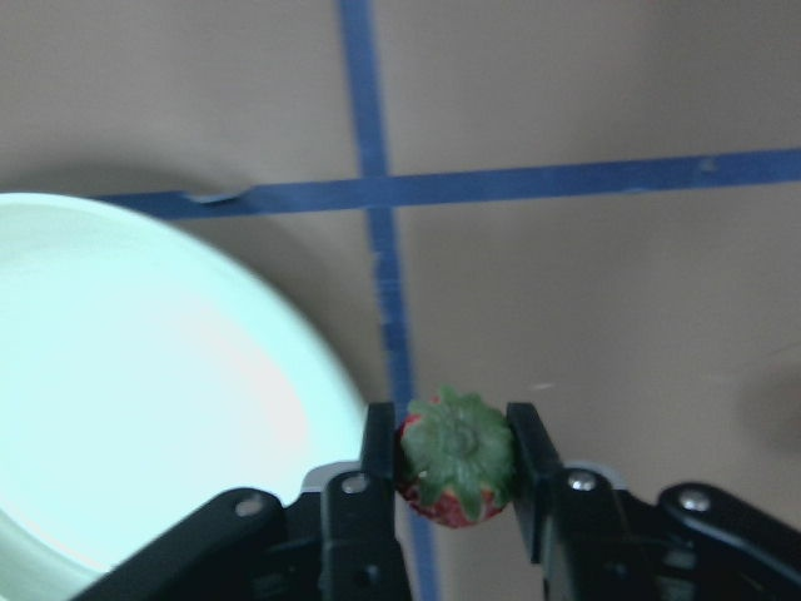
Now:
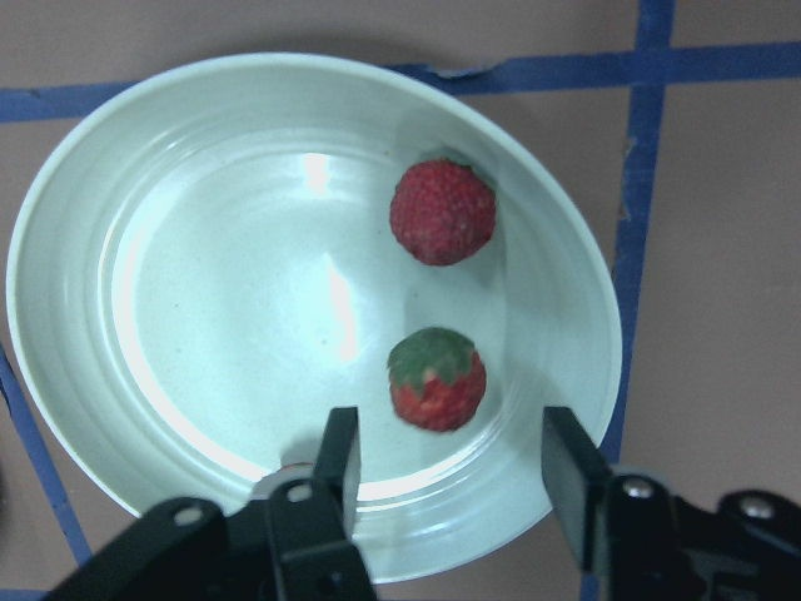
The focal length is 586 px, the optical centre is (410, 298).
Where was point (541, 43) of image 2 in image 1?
[280, 173]
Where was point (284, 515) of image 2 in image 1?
on the gripper
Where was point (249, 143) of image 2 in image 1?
[41, 260]
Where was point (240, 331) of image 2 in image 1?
[61, 419]
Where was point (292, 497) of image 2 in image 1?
on the gripper
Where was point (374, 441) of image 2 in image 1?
hidden
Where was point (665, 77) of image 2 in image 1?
[391, 199]
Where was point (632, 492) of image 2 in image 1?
on the gripper
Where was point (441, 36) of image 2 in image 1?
[195, 169]
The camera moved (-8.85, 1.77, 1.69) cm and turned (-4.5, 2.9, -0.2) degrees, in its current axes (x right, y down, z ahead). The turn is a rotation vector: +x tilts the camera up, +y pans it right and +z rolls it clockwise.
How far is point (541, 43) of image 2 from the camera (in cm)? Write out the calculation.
Match in image 1: (280, 173)
Lens distortion: small
Corrected for the turn = (280, 173) rotated by (4.5, -2.9, 0.2) degrees = (246, 121)
Parallax in x = 246 − 541 = -295 px
Pixels from centre = 246 − 410 = -164 px
Depth = (focal length × move right − pixels from centre × move ahead) / parallax = (586 × (-8.85) − (-164) × 1.69) / (-295) = (-5186.1 − (-277.16)) / (-295) = -4908.94 / (-295) = 16.6 cm
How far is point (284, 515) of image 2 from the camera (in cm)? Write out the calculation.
Match in image 1: it moves with the camera, so can't triangulate
Depth by eye ≈ 10.2 cm
